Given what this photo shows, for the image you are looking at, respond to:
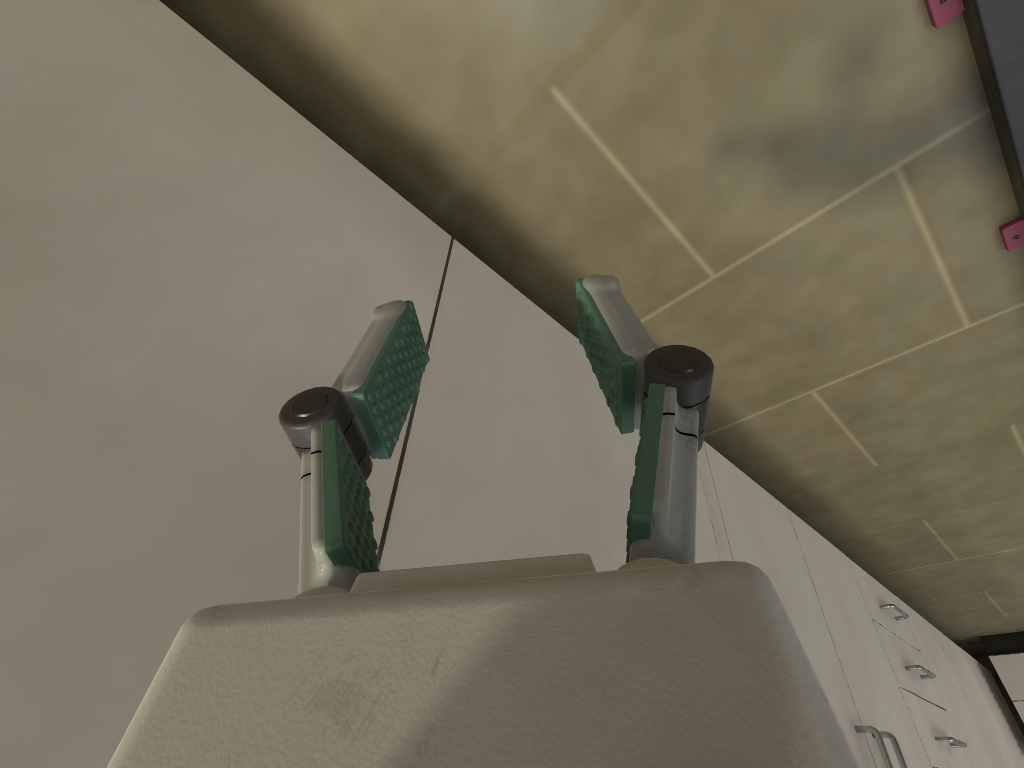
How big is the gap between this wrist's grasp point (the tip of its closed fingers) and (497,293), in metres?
0.62

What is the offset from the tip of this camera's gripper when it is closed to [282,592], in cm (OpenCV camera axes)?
(-16.5, 17.0, 19.7)

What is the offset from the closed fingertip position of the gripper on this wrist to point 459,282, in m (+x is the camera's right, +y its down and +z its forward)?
(-0.072, -0.132, 0.543)

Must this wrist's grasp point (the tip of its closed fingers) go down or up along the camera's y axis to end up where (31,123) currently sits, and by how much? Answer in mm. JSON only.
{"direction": "up", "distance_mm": 189}

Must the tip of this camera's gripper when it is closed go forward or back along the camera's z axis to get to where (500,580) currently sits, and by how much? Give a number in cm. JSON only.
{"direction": "back", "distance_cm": 9.5}

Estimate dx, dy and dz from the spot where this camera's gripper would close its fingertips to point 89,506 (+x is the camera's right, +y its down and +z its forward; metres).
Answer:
(-0.259, 0.092, 0.143)

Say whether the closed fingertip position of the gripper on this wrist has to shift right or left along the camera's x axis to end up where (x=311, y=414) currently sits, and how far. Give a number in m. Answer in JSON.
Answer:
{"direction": "left", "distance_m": 0.044}

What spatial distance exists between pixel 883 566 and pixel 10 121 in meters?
2.56

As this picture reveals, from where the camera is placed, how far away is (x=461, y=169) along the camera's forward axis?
30.23 inches

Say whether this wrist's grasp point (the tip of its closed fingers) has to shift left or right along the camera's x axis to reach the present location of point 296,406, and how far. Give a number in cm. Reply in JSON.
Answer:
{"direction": "left", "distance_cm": 4.8}

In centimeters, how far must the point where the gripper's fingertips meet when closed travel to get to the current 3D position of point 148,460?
31.1

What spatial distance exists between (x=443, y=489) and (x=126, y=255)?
1.118 feet

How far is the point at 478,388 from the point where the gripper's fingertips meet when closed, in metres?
0.47

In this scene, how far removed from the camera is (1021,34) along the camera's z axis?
570 millimetres

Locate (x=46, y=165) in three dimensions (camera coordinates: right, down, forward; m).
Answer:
(-0.360, -0.169, 0.372)

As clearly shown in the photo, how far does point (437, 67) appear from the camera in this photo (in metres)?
0.66

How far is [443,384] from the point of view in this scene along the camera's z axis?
1.899ft

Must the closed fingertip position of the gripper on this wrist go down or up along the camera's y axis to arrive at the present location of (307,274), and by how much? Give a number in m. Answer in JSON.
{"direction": "up", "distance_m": 0.099}

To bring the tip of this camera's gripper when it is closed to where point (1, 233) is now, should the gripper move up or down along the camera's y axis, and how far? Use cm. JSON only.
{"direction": "up", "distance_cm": 8.8}

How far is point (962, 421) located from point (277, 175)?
1.55 meters
